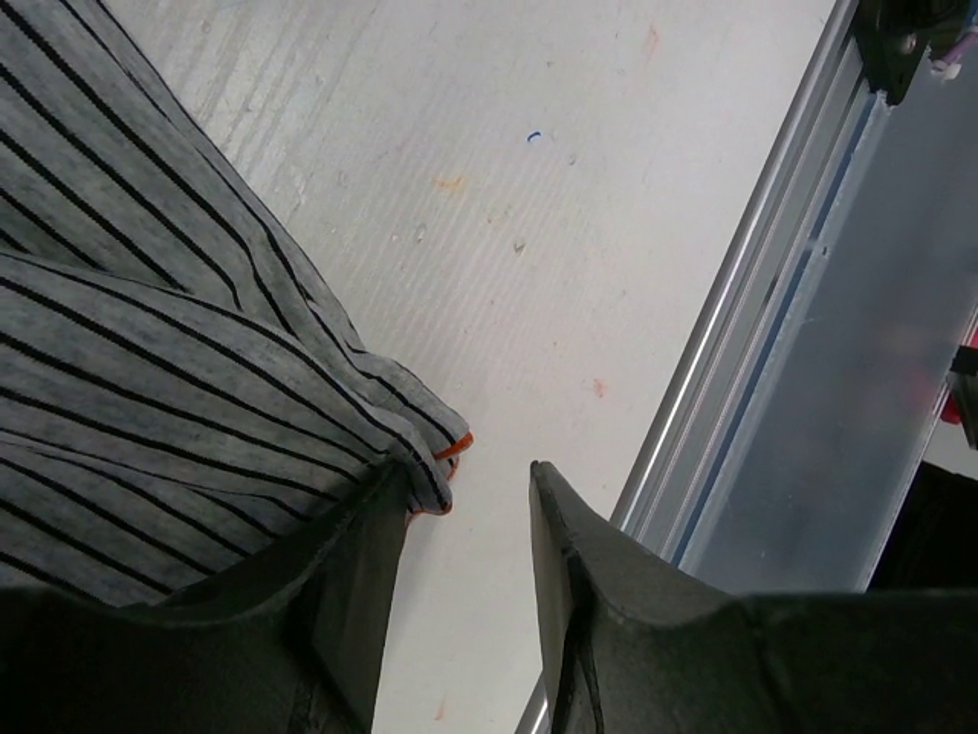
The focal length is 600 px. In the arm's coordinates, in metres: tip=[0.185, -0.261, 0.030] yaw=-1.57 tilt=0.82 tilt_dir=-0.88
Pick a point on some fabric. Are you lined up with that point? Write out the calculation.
Fabric: pixel (194, 396)
Going straight down, the gripper lands at: (428, 446)
Error right in the image ≈ -0.055 m
Error up in the image ≈ 0.031 m
Image right, in the arm's axes = (cos(yaw), sin(yaw)) = (cos(-1.57), sin(-1.57)) = (0.001, -1.000)
Image up, in the arm's axes = (-sin(yaw), cos(yaw)) = (1.000, 0.001)
Move = error right · image right + error up · image up = -0.055 · (0.001, -1.000) + 0.031 · (1.000, 0.001) = (0.031, 0.055) m
New position = tip + move = (0.185, -0.261) + (0.031, 0.055) = (0.216, -0.206) m
Distance to move = √(0.031² + 0.055²) = 0.063 m
Lined up (within 0.02 m)? 0.063 ≥ 0.02, so no
